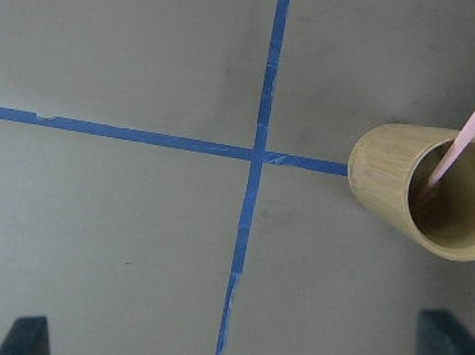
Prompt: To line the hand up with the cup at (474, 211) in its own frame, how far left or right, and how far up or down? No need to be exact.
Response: 19 cm right; 4 cm down

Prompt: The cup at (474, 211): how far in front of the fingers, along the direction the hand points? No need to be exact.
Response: 27 cm

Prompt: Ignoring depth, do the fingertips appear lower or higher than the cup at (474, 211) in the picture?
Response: lower

